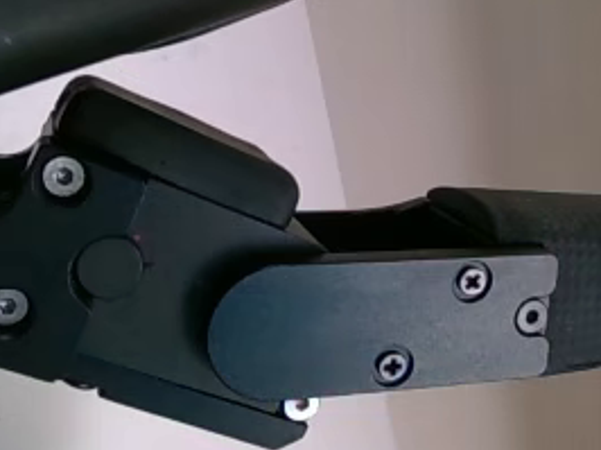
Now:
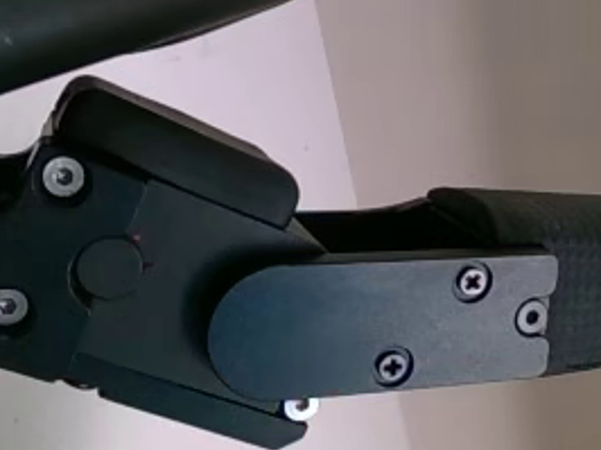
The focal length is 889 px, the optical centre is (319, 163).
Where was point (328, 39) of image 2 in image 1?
[319, 44]
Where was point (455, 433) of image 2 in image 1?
[443, 436]
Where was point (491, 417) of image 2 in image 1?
[479, 420]
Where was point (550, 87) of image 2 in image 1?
[540, 90]
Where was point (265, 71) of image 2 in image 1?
[255, 71]
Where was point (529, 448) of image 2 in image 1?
out of view
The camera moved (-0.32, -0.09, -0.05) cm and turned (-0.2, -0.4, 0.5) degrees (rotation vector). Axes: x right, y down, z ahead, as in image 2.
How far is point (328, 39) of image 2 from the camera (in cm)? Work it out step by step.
Same point in image 1: (319, 44)
Lens distortion: small
Without the rotation = (319, 44) rotated by (0.2, 0.4, -0.5) degrees = (324, 41)
Shift in x = 324 - 328 = -4 px, too small to triangulate
Estimated depth ≈ 64.5 cm
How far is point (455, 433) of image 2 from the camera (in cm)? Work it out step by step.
Same point in image 1: (443, 436)
Lens distortion: small
Without the rotation = (443, 436) rotated by (0.2, 0.4, -0.5) degrees = (452, 432)
Shift in x = 452 - 455 = -3 px, too small to triangulate
Estimated depth ≈ 77.1 cm
